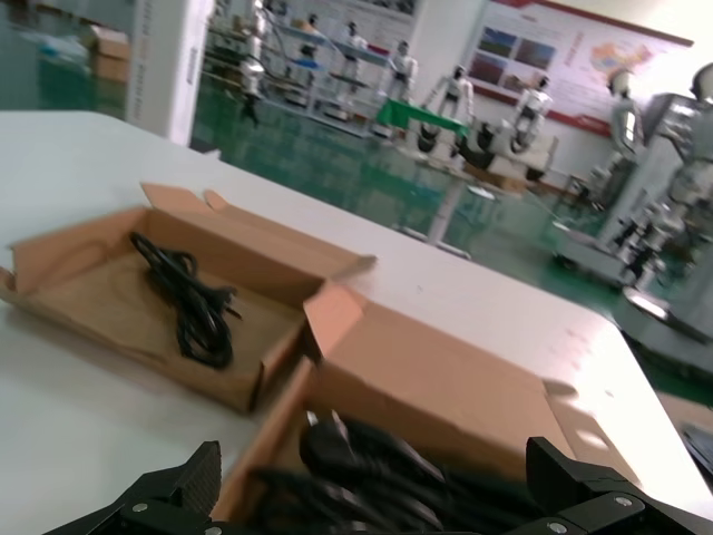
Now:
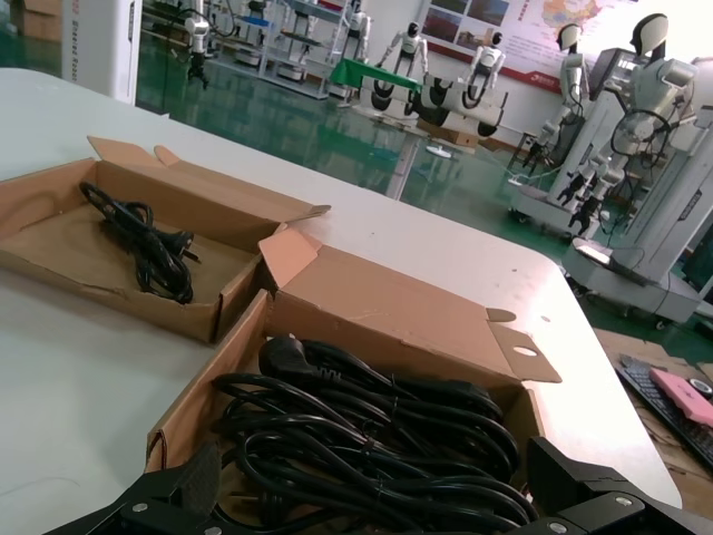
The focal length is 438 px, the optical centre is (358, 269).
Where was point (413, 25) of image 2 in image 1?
[459, 68]
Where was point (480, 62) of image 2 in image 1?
[526, 106]
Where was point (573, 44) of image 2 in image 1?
[624, 89]
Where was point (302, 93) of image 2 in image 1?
[346, 131]
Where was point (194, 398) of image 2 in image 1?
[229, 494]
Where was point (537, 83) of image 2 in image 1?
[585, 126]
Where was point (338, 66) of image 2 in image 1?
[384, 107]
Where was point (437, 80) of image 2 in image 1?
[484, 125]
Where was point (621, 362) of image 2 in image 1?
[685, 433]
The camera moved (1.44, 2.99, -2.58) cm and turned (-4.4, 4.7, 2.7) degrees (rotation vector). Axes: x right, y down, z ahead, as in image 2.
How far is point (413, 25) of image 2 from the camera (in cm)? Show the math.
Same point in image 1: (459, 68)
Lens distortion: small
Without the rotation = (459, 68) rotated by (4.4, -4.7, -2.7) degrees = (414, 25)
Shift in x = 414 - 413 = 1 px, too small to triangulate
Depth ≈ 467.9 cm
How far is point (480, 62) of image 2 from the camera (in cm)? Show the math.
Same point in image 1: (526, 106)
Lens distortion: small
Without the rotation = (526, 106) rotated by (4.4, -4.7, -2.7) degrees = (482, 65)
Shift in y = 65 - 62 = 3 px, too small to triangulate
Depth ≈ 490.4 cm
